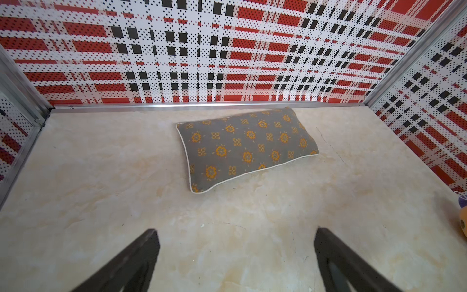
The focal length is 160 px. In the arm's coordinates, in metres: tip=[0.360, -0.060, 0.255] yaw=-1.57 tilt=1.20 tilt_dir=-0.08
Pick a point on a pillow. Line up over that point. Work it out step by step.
Pillow: at (234, 146)
Going straight down, the gripper lands at: (207, 277)
Offset right in the image ≈ 0.031 m
Offset up in the image ≈ 0.220 m
Image right, in the arm's axes = (cos(yaw), sin(yaw)) = (cos(-1.57), sin(-1.57)) = (0.001, -1.000)
Image up, in the arm's axes = (-sin(yaw), cos(yaw)) = (1.000, 0.001)
Move = offset right · image right + offset up · image up = 0.031 · (0.001, -1.000) + 0.220 · (1.000, 0.001) = (0.220, -0.031) m
Target = tip + move = (0.360, -0.060) + (0.220, -0.031) = (0.580, -0.091) m
Length of the move = √(0.220² + (-0.031)²) = 0.222 m
Lined up before moving (within 0.02 m)? 0.222 ≥ 0.02, so no
